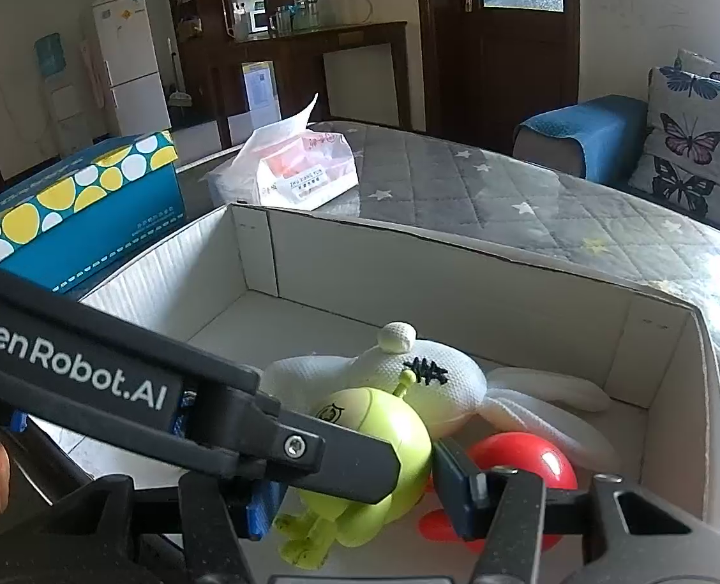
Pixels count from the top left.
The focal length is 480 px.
Report the depth value at the point at column 675, row 55. Use mm. Roughly is fine. Say it as you would aloud.
One thousand three hundred eleven millimetres.

Report the depth value at the point at column 316, row 248. Use mm. Roughly is fine. Say it as you would aloud.
Two hundred seventy-seven millimetres.

Report the depth value at the point at column 162, row 12. Use mm. Roughly is fine. Say it as you would aloud.
Three thousand six hundred eighty-four millimetres.

